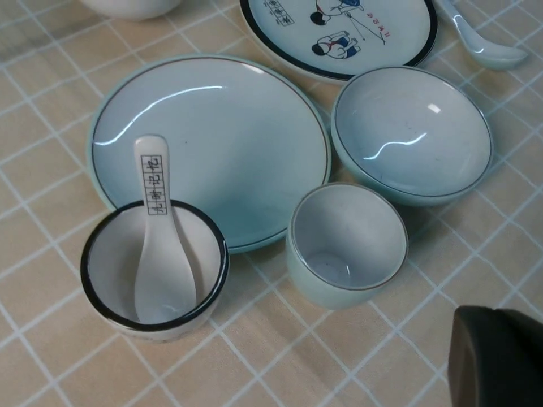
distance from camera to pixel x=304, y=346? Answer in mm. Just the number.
342
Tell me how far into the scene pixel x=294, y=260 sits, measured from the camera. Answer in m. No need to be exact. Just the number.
0.30
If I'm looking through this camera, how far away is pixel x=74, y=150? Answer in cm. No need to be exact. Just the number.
40
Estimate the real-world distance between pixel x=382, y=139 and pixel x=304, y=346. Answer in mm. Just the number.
188
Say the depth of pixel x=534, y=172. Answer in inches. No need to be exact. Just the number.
17
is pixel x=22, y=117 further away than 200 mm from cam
Yes.
